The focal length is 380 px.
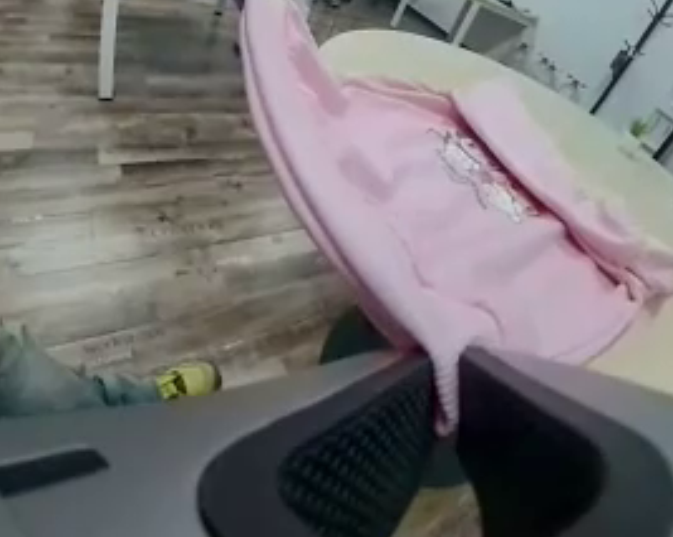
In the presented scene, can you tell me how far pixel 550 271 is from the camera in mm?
282

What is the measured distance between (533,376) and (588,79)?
3698 mm

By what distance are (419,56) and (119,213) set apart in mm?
972

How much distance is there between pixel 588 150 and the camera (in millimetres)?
569

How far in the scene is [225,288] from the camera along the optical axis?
1078mm

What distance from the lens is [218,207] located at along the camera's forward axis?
124.0cm

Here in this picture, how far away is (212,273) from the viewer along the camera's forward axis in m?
1.098

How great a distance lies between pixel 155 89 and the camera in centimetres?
150.5

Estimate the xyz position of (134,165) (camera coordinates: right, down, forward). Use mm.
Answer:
(-685, -308, 1238)

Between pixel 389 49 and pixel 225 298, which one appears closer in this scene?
pixel 389 49

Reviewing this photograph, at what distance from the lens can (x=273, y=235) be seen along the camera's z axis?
1.240 metres

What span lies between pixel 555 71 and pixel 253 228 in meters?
3.182

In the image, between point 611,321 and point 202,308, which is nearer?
point 611,321

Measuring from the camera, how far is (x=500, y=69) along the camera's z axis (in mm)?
743

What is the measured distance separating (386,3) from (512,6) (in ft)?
5.773

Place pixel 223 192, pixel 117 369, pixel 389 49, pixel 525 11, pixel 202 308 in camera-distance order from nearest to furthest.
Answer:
pixel 389 49 < pixel 117 369 < pixel 202 308 < pixel 223 192 < pixel 525 11

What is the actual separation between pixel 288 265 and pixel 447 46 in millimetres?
769

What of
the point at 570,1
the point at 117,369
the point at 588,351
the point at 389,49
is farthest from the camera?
the point at 570,1

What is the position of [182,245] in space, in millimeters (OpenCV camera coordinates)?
(-440, -52, 1118)

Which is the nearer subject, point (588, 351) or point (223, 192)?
point (588, 351)

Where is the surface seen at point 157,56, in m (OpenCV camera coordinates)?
(-0.923, -0.952, 1.662)

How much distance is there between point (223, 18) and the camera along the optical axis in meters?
2.144

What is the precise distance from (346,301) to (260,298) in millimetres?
246
